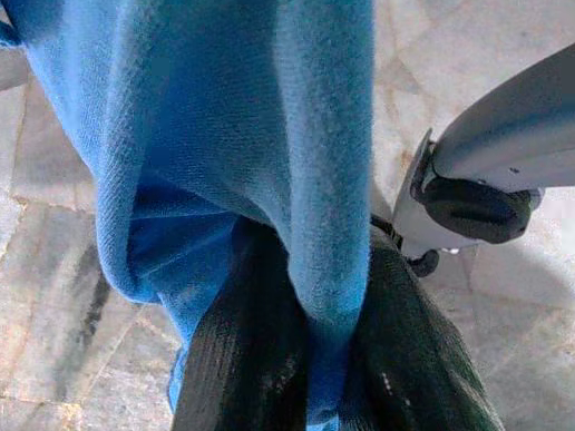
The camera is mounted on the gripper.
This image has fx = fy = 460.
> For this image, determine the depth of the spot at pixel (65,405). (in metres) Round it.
Around 0.61 metres.
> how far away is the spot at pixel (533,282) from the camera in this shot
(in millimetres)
Around 748 millimetres.
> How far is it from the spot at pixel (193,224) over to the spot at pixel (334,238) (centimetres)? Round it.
Around 5 centimetres.
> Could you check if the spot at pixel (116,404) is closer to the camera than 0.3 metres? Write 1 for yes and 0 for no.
0
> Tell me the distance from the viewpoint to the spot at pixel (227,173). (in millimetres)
Around 75 millimetres.
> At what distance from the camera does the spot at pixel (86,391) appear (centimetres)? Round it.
Around 62 centimetres.
